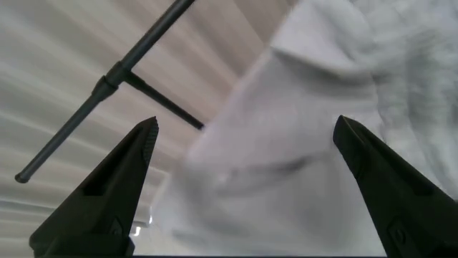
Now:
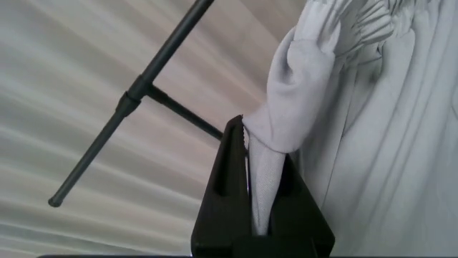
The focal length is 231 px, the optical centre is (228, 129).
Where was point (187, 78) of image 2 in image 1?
[171, 61]
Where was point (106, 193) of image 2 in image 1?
[82, 167]
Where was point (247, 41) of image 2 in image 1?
[233, 30]
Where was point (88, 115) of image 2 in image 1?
[65, 91]
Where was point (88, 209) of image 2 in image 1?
[61, 182]
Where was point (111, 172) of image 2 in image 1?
[88, 148]
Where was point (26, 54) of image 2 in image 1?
out of view
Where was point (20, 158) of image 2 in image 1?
out of view
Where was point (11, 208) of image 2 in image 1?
out of view
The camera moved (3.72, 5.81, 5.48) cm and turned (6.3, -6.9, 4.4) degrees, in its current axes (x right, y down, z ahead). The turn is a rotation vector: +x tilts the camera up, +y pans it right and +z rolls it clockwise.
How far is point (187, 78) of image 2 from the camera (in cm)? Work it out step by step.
In image 1: (171, 61)
Lens distortion: small
Corrected for the turn = (171, 61) rotated by (-6.3, 6.9, -4.4) degrees = (197, 92)
Shift in y = 92 − 78 = 14 px
Pixels from centre = 92 − 129 = -37 px
Depth = (focal length × move down − pixels from centre × move ahead) ÷ shift = (231 × 5.81 − (-37) × 5.48) ÷ 14 = (1342.11 − (-202.76)) ÷ 14 = 1544.87 ÷ 14 = 110.3 cm
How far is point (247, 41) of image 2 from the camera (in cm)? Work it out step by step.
In image 1: (233, 30)
Lens distortion: small
Corrected for the turn = (233, 30) rotated by (-6.3, 6.9, -4.4) degrees = (254, 57)
Shift in y = 57 − 41 = 16 px
Pixels from centre = 57 − 129 = -72 px
Depth = (focal length × move down − pixels from centre × move ahead) ÷ shift = (231 × 5.81 − (-72) × 5.48) ÷ 16 = (1342.11 − (-394.56)) ÷ 16 = 1736.67 ÷ 16 = 108.5 cm
